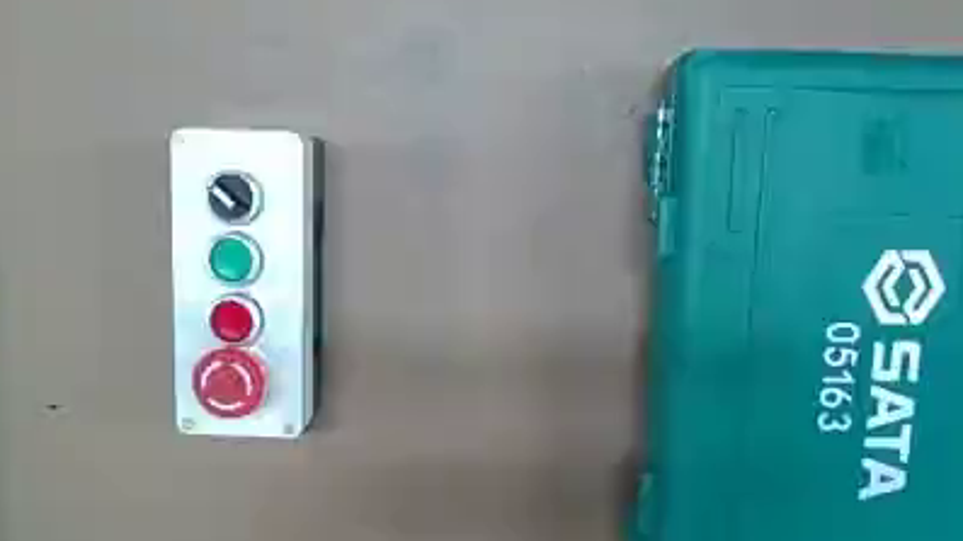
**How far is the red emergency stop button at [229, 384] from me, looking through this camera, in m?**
0.507 metres

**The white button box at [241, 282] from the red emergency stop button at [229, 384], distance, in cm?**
5.6 centimetres

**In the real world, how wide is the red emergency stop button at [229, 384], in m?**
0.039 metres

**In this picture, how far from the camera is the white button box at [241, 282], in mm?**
508 millimetres

